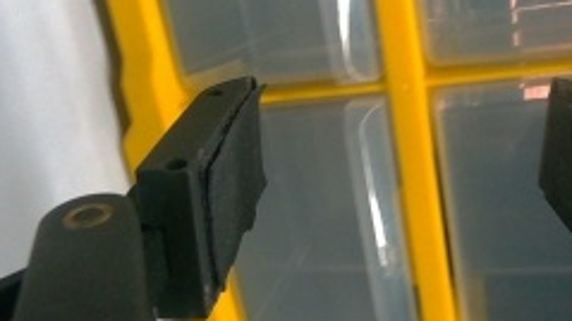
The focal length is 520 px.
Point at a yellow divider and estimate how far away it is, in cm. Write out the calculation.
Location: (417, 176)
Endpoints: (392, 99), (430, 94)
Apparent size = √((430 - 392)² + (99 - 94)²) = 38 px
Actual size ≈ 1.3 cm
Depth = focal length × actual size / apparent size = 520 × 1.3 / 38 = 17.8 cm
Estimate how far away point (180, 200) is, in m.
0.07
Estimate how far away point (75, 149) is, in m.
0.18
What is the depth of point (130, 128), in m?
0.20
